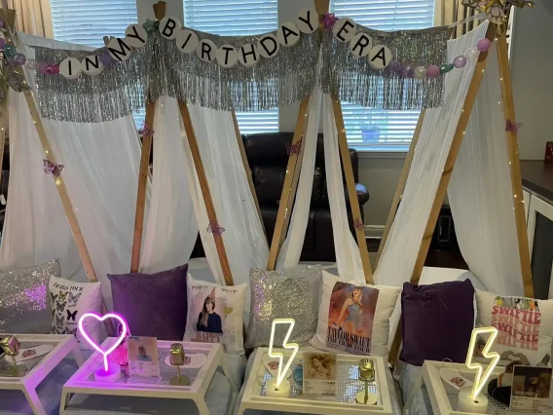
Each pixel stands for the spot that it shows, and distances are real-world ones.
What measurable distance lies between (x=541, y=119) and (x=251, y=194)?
8.55ft

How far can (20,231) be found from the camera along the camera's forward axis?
2.45 metres

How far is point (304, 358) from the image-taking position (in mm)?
1633

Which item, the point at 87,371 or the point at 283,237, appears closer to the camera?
the point at 87,371

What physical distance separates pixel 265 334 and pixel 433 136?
1222 mm

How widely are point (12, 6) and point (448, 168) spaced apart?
4623 mm

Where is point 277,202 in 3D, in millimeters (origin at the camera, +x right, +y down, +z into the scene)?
(13, -47, 3918)

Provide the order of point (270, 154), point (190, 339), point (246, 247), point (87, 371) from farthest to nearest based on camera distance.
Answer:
point (270, 154)
point (246, 247)
point (190, 339)
point (87, 371)

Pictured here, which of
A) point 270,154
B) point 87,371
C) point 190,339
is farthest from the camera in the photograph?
point 270,154

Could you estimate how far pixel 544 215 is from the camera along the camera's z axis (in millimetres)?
2229

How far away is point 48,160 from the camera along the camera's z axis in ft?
7.35

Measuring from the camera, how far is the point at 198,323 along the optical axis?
6.92ft

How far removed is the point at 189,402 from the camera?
1.80 meters

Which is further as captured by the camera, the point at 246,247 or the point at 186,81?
the point at 246,247

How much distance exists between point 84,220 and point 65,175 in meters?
0.27

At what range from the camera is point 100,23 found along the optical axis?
4.54 metres

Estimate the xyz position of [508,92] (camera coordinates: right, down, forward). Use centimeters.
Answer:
(99, -49, 188)

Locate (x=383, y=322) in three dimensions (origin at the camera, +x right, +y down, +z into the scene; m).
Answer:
(0.47, 0.51, 1.98)

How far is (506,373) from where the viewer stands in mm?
1605

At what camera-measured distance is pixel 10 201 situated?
2.39 m

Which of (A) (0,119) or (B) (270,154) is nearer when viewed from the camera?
(A) (0,119)

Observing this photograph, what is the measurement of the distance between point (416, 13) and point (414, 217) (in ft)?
8.82

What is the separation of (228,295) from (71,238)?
46.0 inches
